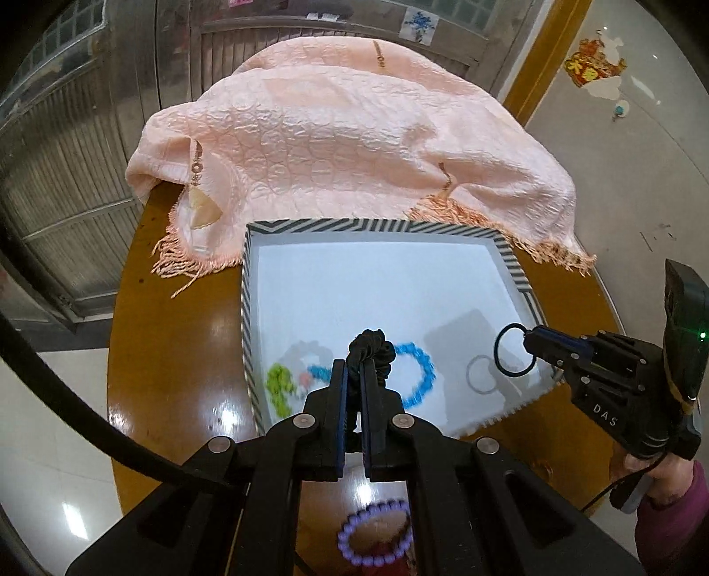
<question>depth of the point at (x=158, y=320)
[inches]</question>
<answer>It's 8.4 inches away.</answer>
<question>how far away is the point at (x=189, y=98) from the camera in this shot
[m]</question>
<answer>I'd estimate 0.368 metres.</answer>
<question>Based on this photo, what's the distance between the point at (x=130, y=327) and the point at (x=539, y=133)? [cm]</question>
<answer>It's about 92.8 centimetres.</answer>
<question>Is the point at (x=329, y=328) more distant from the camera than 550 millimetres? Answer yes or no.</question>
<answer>no</answer>
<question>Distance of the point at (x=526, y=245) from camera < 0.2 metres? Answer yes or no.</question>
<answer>no</answer>
